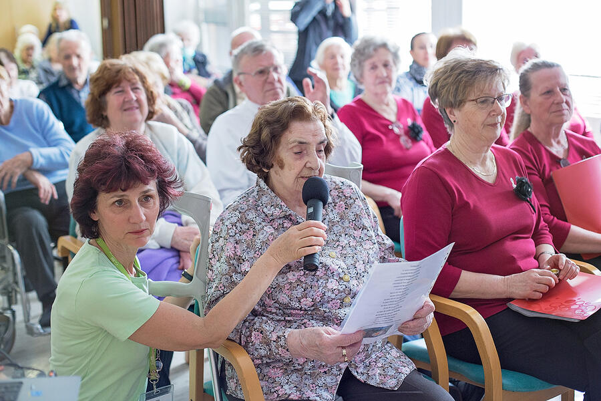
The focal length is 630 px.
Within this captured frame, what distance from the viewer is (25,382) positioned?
0.96m

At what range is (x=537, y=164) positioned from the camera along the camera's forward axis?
96.4 inches

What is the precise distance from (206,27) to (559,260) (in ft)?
22.1

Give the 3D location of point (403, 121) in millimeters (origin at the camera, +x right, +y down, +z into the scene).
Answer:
(536, -407, 3279)

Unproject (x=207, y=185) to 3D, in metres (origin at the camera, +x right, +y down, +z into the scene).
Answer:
(-0.41, -0.07, 2.77)

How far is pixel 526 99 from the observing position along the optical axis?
2.55 metres

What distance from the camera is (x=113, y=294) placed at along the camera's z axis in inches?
53.5

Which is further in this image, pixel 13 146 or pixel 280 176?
pixel 13 146

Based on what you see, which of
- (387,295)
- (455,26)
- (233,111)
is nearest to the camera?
(387,295)

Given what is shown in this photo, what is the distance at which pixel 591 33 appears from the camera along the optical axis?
171 inches

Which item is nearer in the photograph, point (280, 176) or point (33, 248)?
point (280, 176)

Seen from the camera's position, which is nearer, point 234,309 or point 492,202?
point 234,309

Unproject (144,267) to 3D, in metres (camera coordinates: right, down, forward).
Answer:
(-0.60, 0.26, 2.42)

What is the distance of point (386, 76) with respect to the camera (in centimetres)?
334

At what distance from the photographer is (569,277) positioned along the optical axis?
1999 mm

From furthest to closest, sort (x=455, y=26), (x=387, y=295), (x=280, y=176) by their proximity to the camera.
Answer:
(x=455, y=26), (x=280, y=176), (x=387, y=295)

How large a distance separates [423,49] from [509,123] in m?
1.73

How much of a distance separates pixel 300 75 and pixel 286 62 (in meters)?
2.07

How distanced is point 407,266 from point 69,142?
2656 millimetres

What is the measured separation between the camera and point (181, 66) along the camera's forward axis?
5.51 metres

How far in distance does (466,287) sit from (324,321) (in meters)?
0.49

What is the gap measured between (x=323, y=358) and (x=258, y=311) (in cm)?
23

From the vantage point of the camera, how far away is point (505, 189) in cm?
207
